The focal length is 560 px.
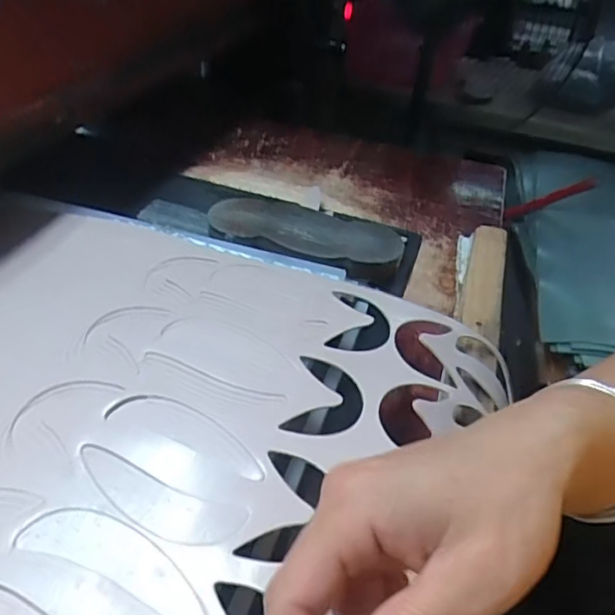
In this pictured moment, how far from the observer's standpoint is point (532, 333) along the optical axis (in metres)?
1.15

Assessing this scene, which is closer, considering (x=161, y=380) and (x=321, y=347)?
(x=161, y=380)

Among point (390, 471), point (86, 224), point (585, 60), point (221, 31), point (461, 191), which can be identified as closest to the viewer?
point (390, 471)

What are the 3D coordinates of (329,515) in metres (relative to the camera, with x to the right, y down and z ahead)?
(0.007, 0.064, 0.173)

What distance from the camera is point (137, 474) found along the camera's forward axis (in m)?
0.30

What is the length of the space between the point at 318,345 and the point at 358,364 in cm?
3.2

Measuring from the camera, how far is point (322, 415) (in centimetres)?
35.1

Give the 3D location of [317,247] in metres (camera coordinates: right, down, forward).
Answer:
(0.010, -0.057, 0.533)

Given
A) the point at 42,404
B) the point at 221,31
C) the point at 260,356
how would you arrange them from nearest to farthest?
the point at 42,404 → the point at 260,356 → the point at 221,31

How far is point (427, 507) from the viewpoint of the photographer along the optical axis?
16.9cm

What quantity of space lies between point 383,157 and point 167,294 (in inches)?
19.00

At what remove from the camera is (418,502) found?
169 mm

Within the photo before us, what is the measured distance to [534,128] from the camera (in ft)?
5.70

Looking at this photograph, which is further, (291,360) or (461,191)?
(461,191)

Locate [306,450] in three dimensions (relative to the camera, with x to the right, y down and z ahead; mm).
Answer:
(-1, 83, 327)

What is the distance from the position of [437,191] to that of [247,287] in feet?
1.58

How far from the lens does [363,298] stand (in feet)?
1.49

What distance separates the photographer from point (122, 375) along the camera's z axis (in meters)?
0.36

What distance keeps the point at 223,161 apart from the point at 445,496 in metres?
0.65

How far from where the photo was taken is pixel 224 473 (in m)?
0.31

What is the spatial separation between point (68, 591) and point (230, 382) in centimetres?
14.9

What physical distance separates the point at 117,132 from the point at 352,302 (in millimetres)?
413

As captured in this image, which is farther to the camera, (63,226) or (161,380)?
(63,226)
